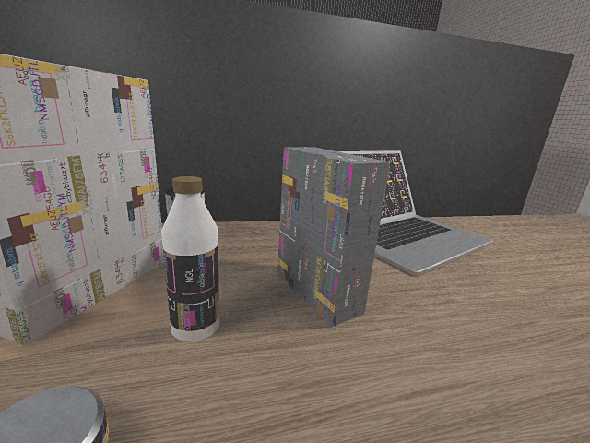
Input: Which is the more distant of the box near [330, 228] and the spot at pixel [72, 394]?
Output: box near [330, 228]
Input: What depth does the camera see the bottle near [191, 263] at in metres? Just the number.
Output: 0.320
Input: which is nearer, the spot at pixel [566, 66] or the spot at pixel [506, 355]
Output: spot at pixel [506, 355]
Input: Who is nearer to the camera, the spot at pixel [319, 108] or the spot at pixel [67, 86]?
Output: spot at pixel [67, 86]
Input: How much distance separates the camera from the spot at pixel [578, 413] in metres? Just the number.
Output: 0.296
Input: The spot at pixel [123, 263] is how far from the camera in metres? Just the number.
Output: 0.442
